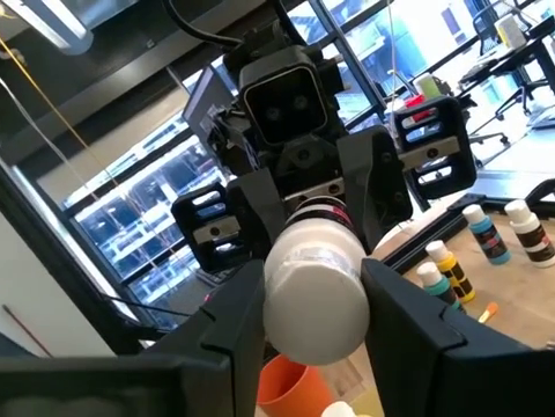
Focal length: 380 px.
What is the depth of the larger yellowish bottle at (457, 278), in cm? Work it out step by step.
Physical size ≈ 10.6 cm
Edges: (432, 242), (471, 298)
Size in the image = √((471 − 432)² + (298 − 242)²) = 68 px
Distance from the camera = focal length × physical size ÷ size in the image = 380 × 10.6 ÷ 68 = 59.2 cm
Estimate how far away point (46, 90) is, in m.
3.34
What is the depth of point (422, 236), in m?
0.82
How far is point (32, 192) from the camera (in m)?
3.42
